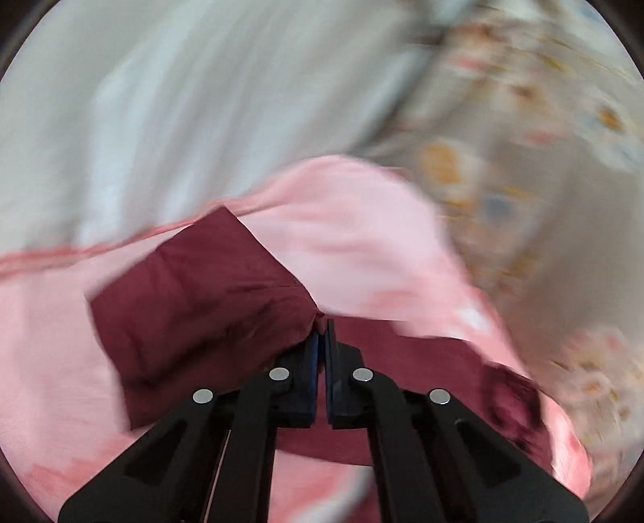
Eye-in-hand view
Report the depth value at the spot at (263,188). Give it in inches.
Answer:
13.9 in
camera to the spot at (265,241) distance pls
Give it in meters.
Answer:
0.306 m
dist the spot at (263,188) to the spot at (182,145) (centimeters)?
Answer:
15.0 cm
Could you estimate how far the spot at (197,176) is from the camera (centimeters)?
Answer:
26.6 cm
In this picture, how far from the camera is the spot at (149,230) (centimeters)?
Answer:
24.6 cm
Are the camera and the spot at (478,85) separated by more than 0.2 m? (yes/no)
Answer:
Yes
